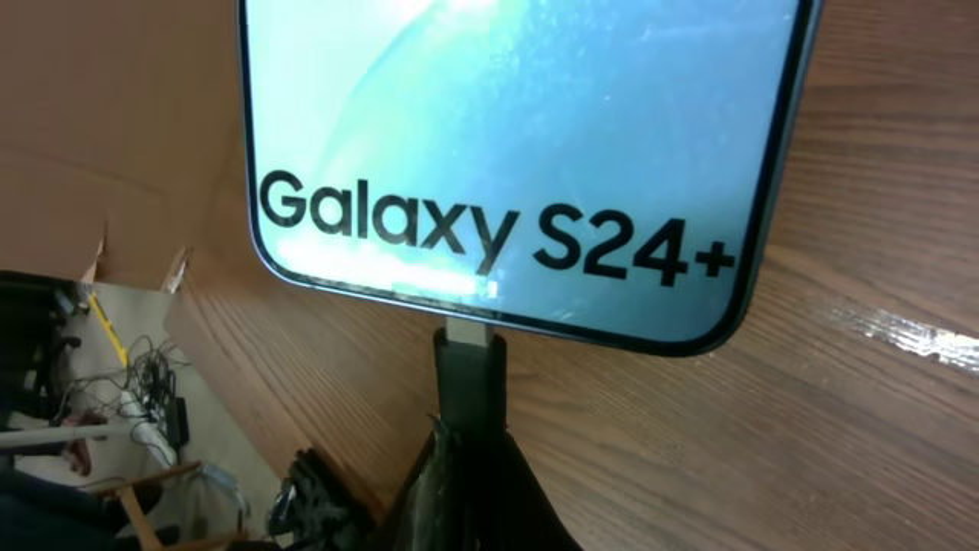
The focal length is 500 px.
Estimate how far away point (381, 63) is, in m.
0.067
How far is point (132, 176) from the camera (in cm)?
60.8
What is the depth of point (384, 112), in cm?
6.9
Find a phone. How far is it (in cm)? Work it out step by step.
Position in the image: (517, 150)
Edge pixels: (250, 177), (779, 177)
Apparent size = 779 - 250 = 529 px
Physical size ≈ 7.3 cm
Depth = focal length * physical size / apparent size = 500 * 7.3 / 529 = 6.9 cm
